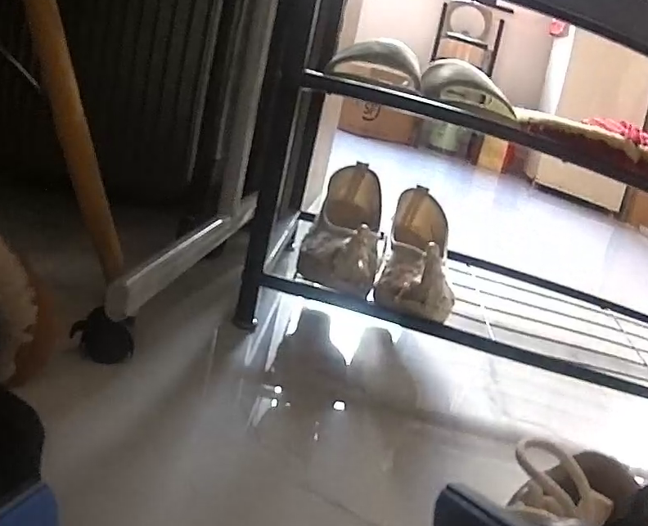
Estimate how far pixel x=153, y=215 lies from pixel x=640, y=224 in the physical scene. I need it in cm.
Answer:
255.4 cm
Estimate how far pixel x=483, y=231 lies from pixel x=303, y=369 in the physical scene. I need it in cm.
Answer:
98.0 cm
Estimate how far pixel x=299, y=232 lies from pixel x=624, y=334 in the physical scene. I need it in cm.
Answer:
57.3 cm
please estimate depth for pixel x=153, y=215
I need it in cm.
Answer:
78.2 cm
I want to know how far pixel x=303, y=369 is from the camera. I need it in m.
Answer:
0.562 m
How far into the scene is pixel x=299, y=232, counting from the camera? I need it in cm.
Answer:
78.8 cm
